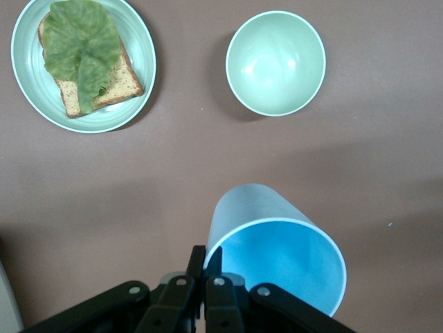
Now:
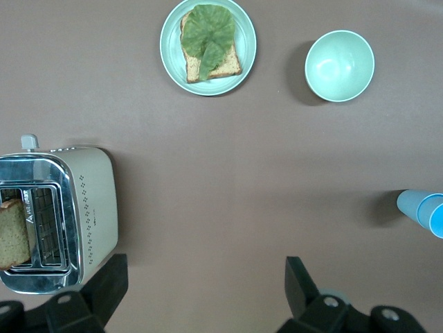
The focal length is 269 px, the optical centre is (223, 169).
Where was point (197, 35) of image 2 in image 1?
[66, 49]
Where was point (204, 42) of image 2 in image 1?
[78, 58]
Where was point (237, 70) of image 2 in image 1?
[135, 90]
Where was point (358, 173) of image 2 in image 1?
[328, 200]
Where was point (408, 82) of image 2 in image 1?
[376, 70]
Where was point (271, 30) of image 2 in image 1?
[176, 25]
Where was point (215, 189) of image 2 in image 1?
[143, 250]
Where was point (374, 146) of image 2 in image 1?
[343, 162]
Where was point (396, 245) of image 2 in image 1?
[390, 281]
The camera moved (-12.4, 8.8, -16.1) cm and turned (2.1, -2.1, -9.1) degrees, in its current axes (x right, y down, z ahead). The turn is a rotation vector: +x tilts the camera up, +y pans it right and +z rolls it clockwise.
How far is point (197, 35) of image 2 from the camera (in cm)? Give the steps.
Match in image 1: (66, 49)
Lens distortion: small
Without the rotation = (66, 49) rotated by (-2.1, 2.1, 9.1) degrees = (101, 41)
Disparity in x = 101 − 197 = -96 px
Pixels from centre = 101 − 223 = -122 px
Depth = (focal length × move right − pixels from centre × move ahead) / disparity = (269 × (-12.4) − (-122) × (-16.1)) / (-96) = (-3335.6 − 1964.2) / (-96) = -5299.8 / (-96) = 55.2 cm
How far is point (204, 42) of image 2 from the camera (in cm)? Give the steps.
Match in image 1: (78, 58)
Lens distortion: small
Without the rotation = (78, 58) rotated by (-2.1, 2.1, 9.1) degrees = (110, 51)
Disparity in x = 110 − 204 = -94 px
Pixels from centre = 110 − 223 = -113 px
Depth = (focal length × move right − pixels from centre × move ahead) / disparity = (269 × (-12.4) − (-113) × (-16.1)) / (-94) = (-3335.6 − 1819.3) / (-94) = -5154.9 / (-94) = 54.8 cm
